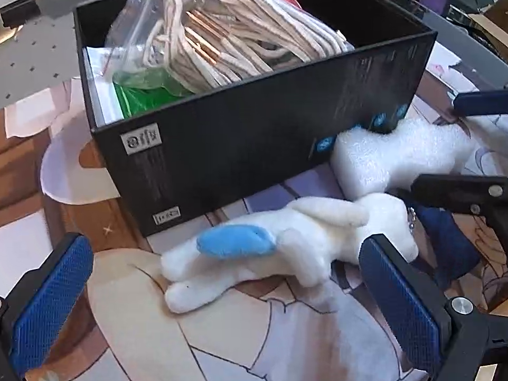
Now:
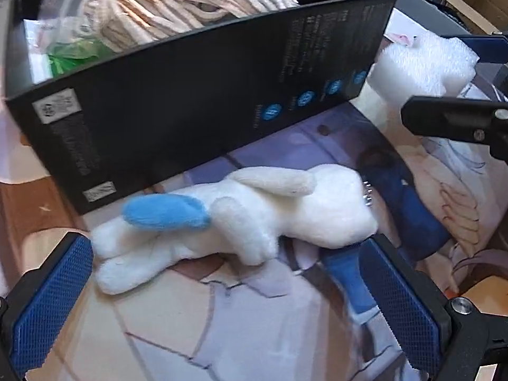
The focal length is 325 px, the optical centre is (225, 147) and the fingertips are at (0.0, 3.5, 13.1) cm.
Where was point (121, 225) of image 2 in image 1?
[192, 252]
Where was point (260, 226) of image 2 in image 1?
[318, 253]
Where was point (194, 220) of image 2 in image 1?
[260, 248]
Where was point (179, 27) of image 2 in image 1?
[244, 64]
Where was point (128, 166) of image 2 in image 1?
[194, 193]
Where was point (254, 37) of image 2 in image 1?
[315, 79]
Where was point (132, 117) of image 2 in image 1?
[205, 149]
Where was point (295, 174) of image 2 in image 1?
[350, 207]
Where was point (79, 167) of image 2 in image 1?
[153, 194]
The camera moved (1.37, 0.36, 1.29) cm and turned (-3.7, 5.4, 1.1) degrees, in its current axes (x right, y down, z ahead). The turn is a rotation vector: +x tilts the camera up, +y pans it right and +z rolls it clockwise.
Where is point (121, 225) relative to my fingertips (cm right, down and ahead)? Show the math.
Match in image 1: (192, 252)
Lens distortion: too large to triangulate
Depth by eye ≈ 12.2 cm
Right of the camera ≈ -4.2 cm
Down from the camera ≈ 3.1 cm
From the fingertips = (right, down, depth) - fingertips = (-4.2, 3.1, 12.2) - (0.0, 3.5, 13.1) = (-4.2, -0.4, -0.9) cm
If I closed now, would that point be between the fingertips? maybe
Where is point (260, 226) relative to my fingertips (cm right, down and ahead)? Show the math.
Match in image 1: (318, 253)
Lens distortion: too large to triangulate
Depth by eye ≈ 11.7 cm
Right of the camera = (x - centre x) * depth / focal length = (260 - 225) * 11.7 / 325 = 1.3 cm
Down from the camera = (y - centre y) * depth / focal length = (226 - 147) * 11.7 / 325 = 2.8 cm
From the fingertips = (right, down, depth) - fingertips = (1.3, 2.8, 11.7) - (0.0, 3.5, 13.1) = (1.3, -0.7, -1.4) cm
If I closed now, would that point be between the fingertips? yes
